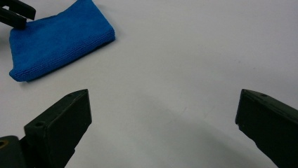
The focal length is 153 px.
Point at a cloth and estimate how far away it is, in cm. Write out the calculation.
Position in the image: (60, 38)
Endpoints: (13, 58), (105, 18)
Size in the image = √((105 - 13)² + (58 - 18)²) = 100 px
Physical size ≈ 15.2 cm
Distance = focal length · physical size / size in the image = 153 · 15.2 / 100 = 23.3 cm
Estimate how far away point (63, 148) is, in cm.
6.7
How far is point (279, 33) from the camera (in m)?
0.173
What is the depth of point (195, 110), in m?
0.140
